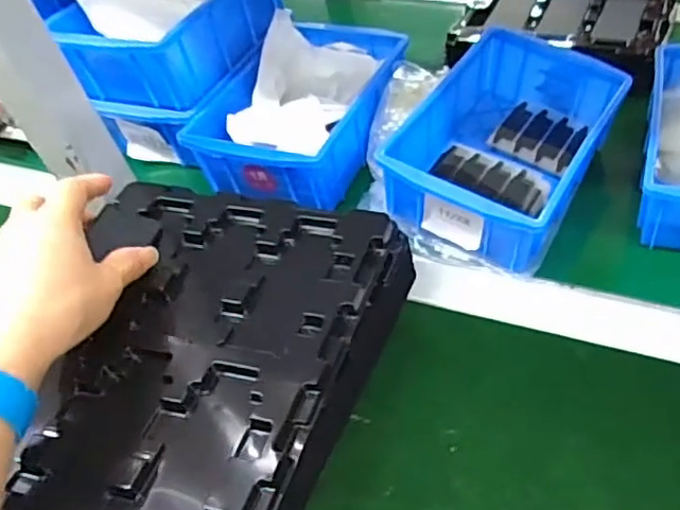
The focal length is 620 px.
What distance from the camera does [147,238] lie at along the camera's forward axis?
0.476 meters

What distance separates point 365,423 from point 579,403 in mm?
137

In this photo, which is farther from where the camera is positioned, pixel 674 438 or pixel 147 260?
pixel 147 260

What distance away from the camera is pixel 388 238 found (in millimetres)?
438

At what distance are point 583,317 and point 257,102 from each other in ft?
1.171

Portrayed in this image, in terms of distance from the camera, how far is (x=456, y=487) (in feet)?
1.136

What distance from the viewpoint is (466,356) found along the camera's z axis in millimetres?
408

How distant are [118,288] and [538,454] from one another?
271mm

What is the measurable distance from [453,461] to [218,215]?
0.819ft

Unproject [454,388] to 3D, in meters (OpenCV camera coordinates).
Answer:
(0.075, 0.088, 0.393)

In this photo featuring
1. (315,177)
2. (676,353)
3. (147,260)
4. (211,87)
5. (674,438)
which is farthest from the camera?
(211,87)

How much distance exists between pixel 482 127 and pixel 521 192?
0.104 meters

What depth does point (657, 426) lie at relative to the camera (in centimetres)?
34.1

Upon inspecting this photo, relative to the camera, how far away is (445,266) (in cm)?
47.5

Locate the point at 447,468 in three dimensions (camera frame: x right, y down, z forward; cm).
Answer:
(6.4, 12.8, 35.6)

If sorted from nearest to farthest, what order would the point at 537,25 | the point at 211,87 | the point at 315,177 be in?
the point at 315,177 < the point at 211,87 < the point at 537,25

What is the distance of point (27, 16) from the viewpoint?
1.579 ft

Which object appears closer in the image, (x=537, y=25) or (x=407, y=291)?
(x=407, y=291)

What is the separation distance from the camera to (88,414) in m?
0.412

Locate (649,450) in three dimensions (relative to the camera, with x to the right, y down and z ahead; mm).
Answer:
(182, 115, 333)

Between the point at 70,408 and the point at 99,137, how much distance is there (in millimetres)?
230

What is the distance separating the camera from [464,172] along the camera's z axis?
48.9cm

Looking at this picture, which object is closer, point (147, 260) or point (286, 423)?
point (286, 423)
